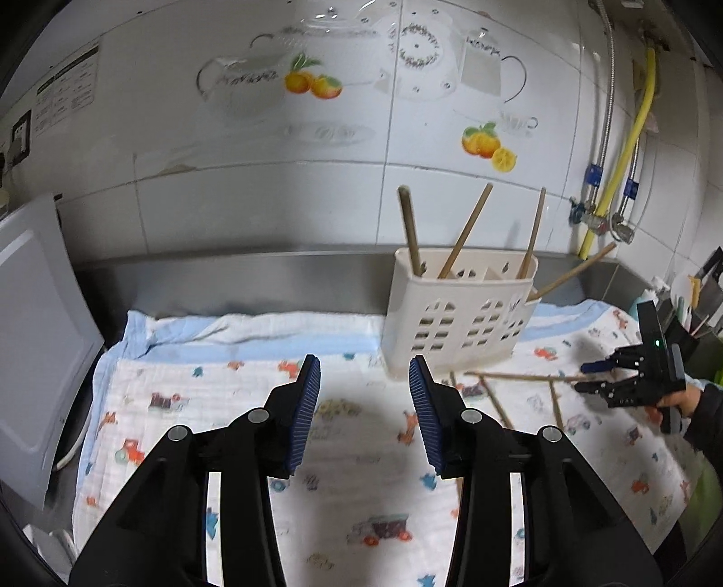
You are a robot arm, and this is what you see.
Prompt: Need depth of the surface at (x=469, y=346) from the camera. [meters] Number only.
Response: 0.307

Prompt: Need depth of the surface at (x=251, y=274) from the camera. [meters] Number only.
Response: 0.328

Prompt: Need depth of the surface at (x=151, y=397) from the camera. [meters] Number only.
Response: 0.242

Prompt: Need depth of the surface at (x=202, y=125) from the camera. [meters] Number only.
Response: 0.239

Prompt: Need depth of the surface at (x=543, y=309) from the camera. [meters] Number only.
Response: 0.465

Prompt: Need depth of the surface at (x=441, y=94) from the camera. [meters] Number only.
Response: 0.271

